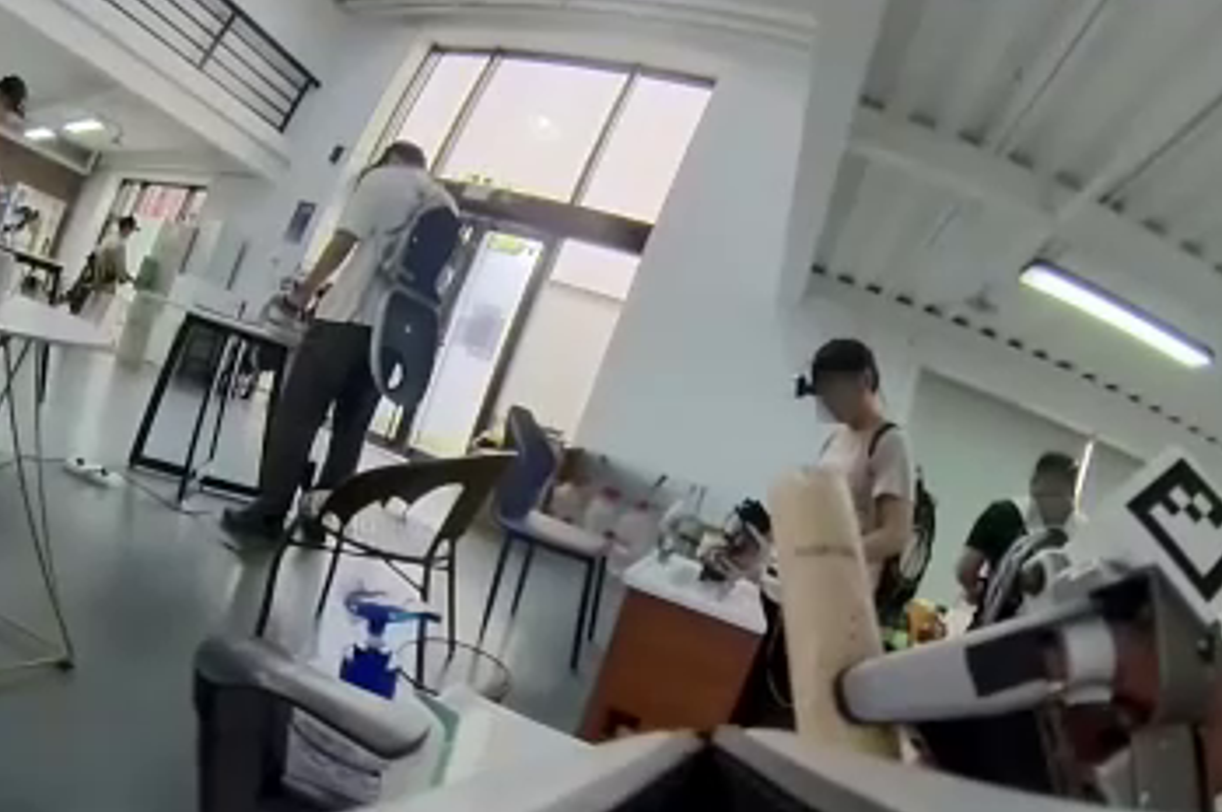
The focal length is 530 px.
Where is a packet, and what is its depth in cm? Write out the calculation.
Pixel: (824, 607)
Edges: (787, 624), (869, 608)
Span in the image = √((869 - 787)² + (624 - 608)²) = 84 px
Actual span ≈ 3.5 cm
Depth = focal length × actual span / span in the image = 530 × 3.5 / 84 = 22.1 cm
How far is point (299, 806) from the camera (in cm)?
16.4
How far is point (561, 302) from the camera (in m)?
4.407
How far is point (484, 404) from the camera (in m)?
4.371
